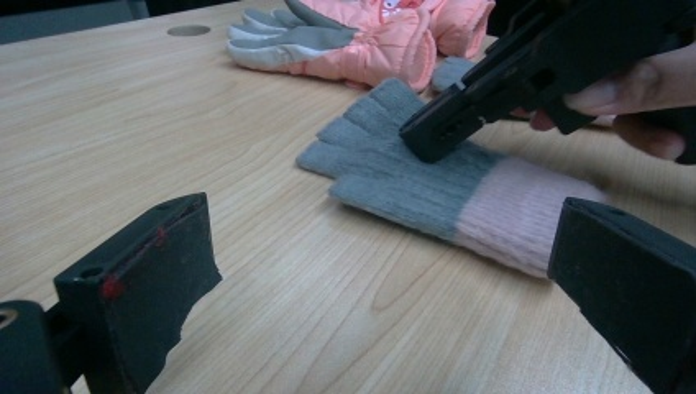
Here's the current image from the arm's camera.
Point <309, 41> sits 0.31 metres from the camera.
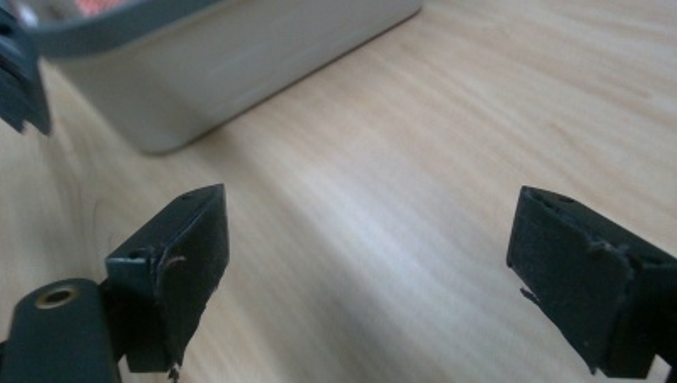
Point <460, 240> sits 0.17 metres from the camera.
